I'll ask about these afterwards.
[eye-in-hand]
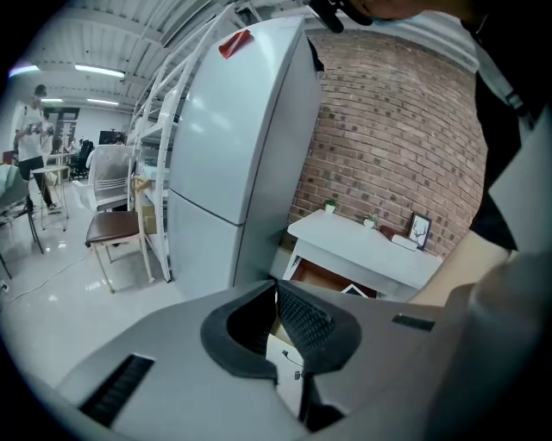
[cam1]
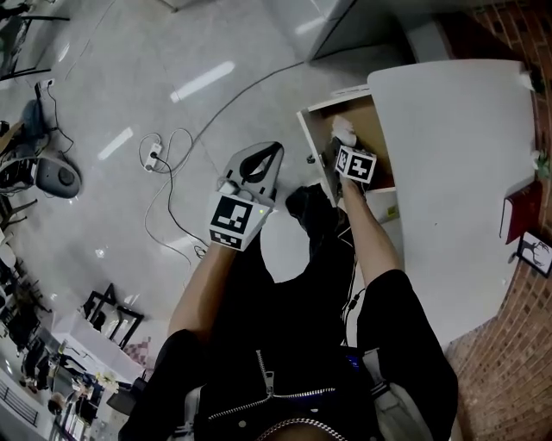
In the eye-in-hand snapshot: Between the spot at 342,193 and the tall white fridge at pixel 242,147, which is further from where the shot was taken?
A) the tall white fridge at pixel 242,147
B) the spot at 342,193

B

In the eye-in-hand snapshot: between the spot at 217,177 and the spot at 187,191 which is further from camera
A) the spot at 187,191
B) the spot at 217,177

A

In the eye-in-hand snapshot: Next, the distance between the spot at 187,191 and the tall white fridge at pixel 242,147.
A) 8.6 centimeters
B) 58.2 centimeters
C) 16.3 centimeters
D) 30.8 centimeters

D

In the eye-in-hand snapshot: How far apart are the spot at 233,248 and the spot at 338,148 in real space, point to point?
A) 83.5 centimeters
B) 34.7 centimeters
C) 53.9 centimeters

A

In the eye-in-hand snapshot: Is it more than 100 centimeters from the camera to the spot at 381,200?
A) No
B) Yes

A

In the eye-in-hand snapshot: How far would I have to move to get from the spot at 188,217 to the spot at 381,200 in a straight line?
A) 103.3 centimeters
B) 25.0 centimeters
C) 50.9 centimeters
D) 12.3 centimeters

A

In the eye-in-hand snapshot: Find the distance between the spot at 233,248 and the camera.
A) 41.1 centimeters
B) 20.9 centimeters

A

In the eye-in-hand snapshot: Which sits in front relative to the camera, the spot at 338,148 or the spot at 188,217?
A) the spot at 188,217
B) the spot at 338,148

A

